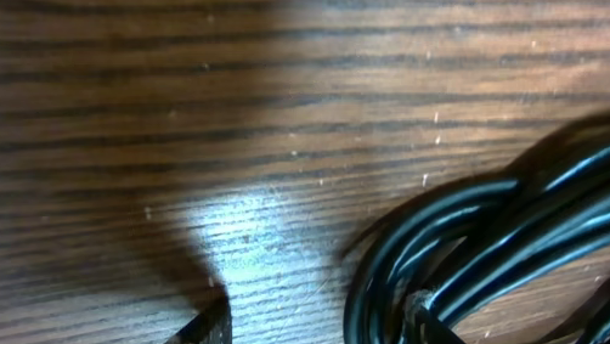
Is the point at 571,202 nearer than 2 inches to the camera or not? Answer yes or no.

no

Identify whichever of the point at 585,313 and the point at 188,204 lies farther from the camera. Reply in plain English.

That's the point at 585,313.

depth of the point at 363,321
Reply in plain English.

Somewhere near 4.1 inches.

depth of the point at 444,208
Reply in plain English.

I'd say 3.6 inches.

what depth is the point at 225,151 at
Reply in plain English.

Estimated at 2.9 inches.

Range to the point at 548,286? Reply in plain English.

Close to 4.9 inches.

